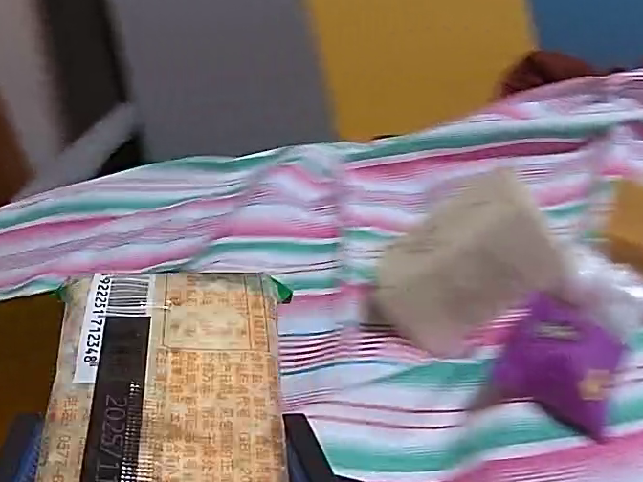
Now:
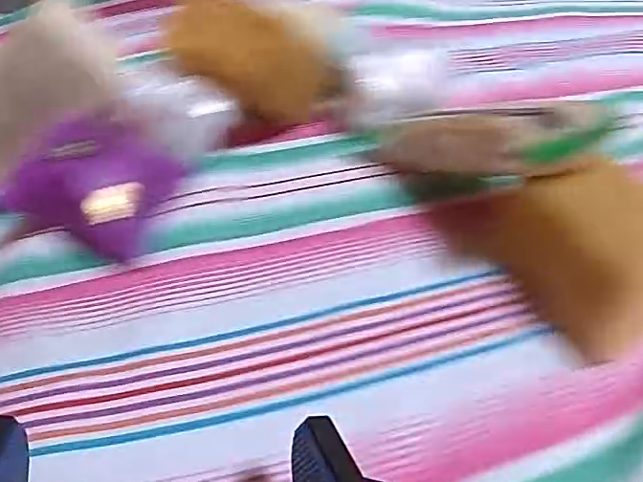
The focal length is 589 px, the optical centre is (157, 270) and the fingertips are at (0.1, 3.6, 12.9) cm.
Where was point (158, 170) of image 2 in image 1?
[614, 351]
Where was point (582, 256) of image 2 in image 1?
out of view
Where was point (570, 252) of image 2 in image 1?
out of view
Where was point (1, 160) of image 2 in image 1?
[465, 324]
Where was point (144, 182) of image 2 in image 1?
[610, 363]
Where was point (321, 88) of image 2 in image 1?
out of view
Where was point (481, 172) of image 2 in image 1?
out of view
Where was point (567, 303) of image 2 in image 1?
out of view
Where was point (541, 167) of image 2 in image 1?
out of view
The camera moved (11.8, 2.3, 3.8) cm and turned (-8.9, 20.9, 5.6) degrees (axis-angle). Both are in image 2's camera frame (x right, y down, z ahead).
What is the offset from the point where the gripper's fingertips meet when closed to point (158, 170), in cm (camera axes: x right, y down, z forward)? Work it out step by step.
Same point in image 1: (614, 351)
Lens distortion: too large to triangulate
Depth by eye ~ 22.4 cm
Right of the camera = (x - centre x) * depth / focal length = (158 - 157) * 22.4 / 589 = 0.0 cm
Down from the camera = (y - centre y) * depth / focal length = (170 - 270) * 22.4 / 589 = -3.8 cm
From the fingertips = (right, down, depth) - fingertips = (0.0, -3.8, 22.4) - (0.1, 3.6, 12.9) = (-0.1, -7.4, 9.5) cm
Is that point where the fingertips would close? no
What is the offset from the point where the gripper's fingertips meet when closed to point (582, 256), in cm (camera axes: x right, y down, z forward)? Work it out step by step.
Same point in image 1: out of view, so can't triangulate
Depth by eye ~ 13.9 cm
Right of the camera ~ 12.4 cm
Down from the camera ~ -0.4 cm
From the fingertips = (right, down, depth) - fingertips = (12.4, -0.4, 13.9) - (0.1, 3.6, 12.9) = (12.3, -4.0, 1.0) cm
Is that point where the fingertips would close? no
